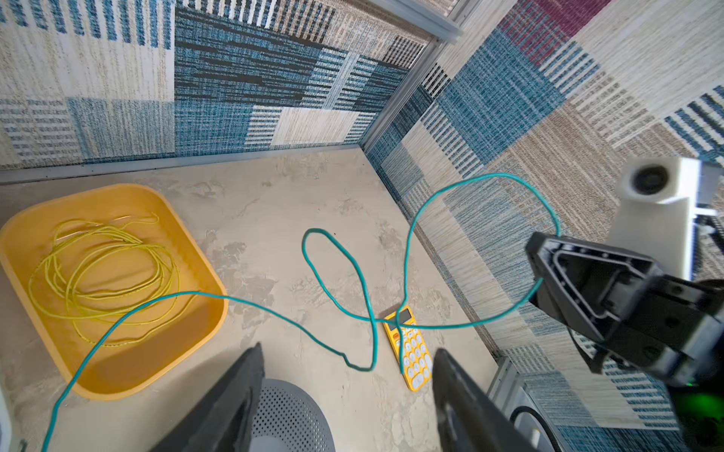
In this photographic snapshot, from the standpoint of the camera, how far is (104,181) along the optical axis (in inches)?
16.10

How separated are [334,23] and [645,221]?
0.511 metres

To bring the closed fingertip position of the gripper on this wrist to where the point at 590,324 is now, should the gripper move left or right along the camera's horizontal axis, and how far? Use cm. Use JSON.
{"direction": "right", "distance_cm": 17.3}

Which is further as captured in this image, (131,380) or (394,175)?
(394,175)

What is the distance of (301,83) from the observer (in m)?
0.546

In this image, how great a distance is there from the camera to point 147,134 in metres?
0.452

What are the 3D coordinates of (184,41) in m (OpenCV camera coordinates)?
(-0.239, -0.244, 0.373)

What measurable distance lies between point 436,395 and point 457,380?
0.022m

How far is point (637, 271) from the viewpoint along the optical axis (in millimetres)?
175

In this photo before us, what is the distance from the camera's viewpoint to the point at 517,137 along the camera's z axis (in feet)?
1.890

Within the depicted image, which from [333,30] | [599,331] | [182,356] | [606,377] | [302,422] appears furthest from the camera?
[606,377]

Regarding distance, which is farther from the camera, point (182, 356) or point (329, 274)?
point (329, 274)

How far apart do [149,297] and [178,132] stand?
0.943 feet

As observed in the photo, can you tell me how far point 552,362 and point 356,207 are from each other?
60.8 cm

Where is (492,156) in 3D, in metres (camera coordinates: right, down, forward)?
(0.357, -0.142, 0.622)

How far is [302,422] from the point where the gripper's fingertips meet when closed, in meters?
0.317

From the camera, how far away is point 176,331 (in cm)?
36.3

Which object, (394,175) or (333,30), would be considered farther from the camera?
(394,175)

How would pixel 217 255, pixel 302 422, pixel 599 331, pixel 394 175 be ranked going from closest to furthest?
pixel 599 331 → pixel 302 422 → pixel 217 255 → pixel 394 175

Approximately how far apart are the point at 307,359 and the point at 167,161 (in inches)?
17.32

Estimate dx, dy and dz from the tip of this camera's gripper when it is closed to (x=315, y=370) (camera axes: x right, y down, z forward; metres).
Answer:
(-0.054, 0.194, 0.340)

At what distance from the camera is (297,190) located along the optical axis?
61.3cm

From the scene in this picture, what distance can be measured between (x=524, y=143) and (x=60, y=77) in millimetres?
808

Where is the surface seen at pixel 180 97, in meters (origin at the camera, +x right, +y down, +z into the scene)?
(-0.286, -0.194, 0.435)

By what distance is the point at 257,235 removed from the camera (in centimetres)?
50.1

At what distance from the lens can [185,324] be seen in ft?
1.219

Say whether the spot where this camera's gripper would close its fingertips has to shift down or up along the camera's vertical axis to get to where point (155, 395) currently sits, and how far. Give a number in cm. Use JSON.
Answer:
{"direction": "down", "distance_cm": 16.1}
